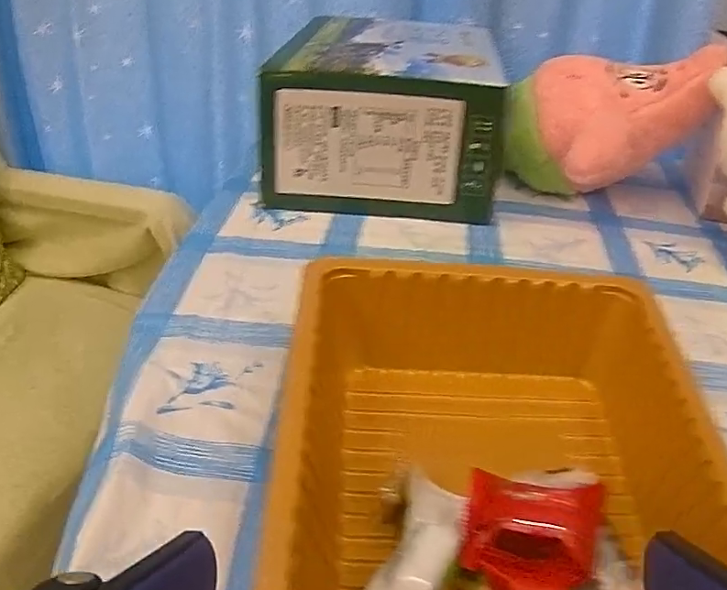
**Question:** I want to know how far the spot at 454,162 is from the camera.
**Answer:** 56.1 centimeters

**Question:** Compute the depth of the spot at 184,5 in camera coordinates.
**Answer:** 98.4 centimeters

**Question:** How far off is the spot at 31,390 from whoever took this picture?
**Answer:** 89.2 centimeters

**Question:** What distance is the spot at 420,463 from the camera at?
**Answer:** 36.6 centimeters

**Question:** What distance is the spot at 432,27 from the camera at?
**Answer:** 72.0 centimeters

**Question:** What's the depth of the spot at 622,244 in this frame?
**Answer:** 57.7 centimeters

